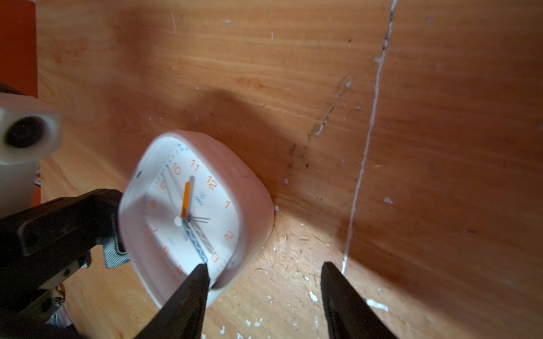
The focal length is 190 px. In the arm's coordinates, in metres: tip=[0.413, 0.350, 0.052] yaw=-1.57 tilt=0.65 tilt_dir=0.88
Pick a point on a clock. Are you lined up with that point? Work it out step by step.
Clock: at (196, 205)
Going straight down, the gripper lands at: (293, 246)
Error right in the image ≈ -0.064 m
Error up in the image ≈ 0.021 m
Image right, in the arm's axes = (cos(yaw), sin(yaw)) = (cos(-1.57), sin(-1.57)) = (0.001, -1.000)
Image up, in the arm's axes = (-sin(yaw), cos(yaw)) = (1.000, 0.001)
Move = error right · image right + error up · image up = -0.064 · (0.001, -1.000) + 0.021 · (1.000, 0.001) = (0.021, 0.064) m
Goal = tip + move = (0.413, 0.350) + (0.021, 0.064) = (0.434, 0.414) m
Distance to move = √(0.021² + 0.064²) = 0.067 m
Lined up (within 0.02 m)? 0.067 ≥ 0.02, so no
